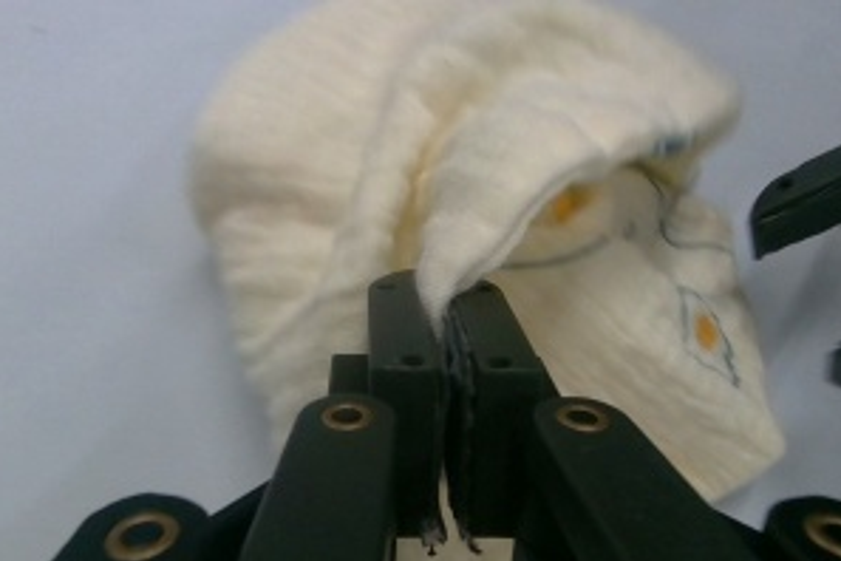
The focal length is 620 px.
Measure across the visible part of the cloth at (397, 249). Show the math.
Actual size: about 13.6 cm
Endpoints: (216, 249), (731, 249)
Size in pixels = 731 - 216 = 515 px
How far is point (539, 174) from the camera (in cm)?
11.5
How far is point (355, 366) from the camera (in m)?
0.10
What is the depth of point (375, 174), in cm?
14.2
